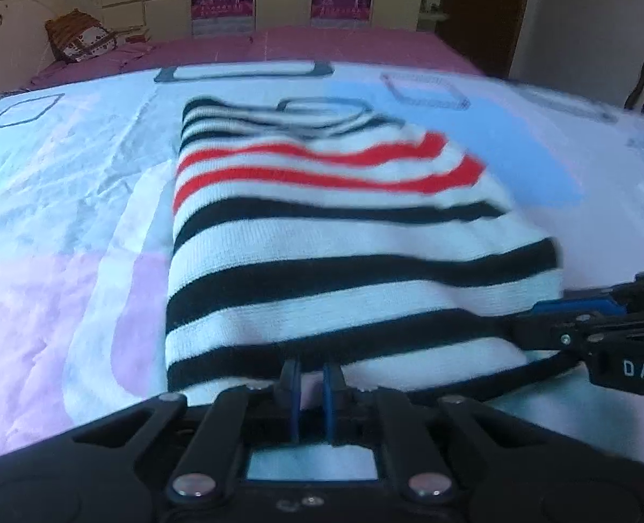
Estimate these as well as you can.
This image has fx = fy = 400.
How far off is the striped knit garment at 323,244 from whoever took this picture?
Estimated at 18.7 centimeters.
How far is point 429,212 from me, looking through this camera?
The depth is 22.3 centimeters.
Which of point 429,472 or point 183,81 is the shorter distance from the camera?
It looks like point 429,472 is nearer.
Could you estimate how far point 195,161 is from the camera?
23.1 centimeters.
